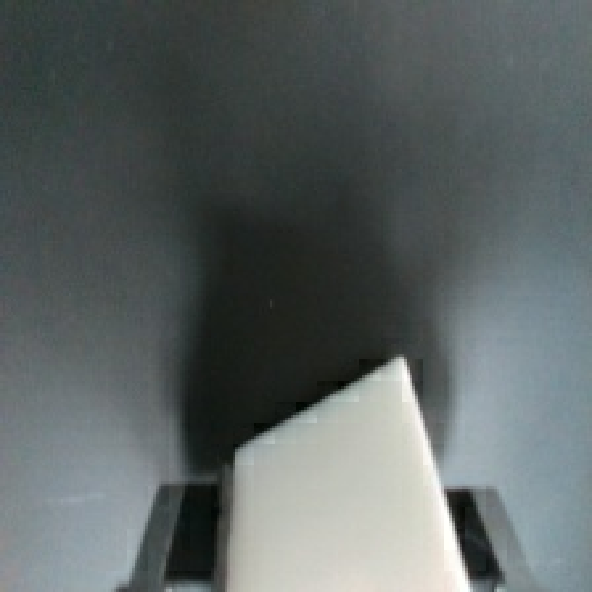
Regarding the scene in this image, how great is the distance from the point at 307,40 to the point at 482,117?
0.103 ft

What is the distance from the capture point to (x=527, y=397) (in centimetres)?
9.1

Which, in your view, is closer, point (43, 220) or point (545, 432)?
point (43, 220)

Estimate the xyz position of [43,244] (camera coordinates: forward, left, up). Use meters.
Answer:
(0.072, 0.044, 0.005)

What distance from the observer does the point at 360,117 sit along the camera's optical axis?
0.233ft

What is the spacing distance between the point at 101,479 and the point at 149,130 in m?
0.044

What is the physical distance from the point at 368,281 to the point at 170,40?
0.042 meters

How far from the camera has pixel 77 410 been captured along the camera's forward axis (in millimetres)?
82

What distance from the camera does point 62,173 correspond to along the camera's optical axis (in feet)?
0.227

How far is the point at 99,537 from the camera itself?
0.092 m

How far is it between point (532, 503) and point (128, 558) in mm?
95

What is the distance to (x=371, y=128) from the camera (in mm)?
72

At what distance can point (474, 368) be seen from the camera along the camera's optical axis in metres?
0.088

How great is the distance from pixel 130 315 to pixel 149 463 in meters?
0.020

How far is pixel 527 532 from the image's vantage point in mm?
103

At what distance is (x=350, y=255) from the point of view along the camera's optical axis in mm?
78

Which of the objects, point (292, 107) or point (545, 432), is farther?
point (545, 432)

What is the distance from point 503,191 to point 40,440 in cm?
9.3

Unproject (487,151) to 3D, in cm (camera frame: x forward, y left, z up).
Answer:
(7.5, -3.3, 1.4)

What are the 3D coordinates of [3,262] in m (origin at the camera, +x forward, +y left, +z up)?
(0.073, 0.052, 0.003)

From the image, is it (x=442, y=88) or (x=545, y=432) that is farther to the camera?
(x=545, y=432)
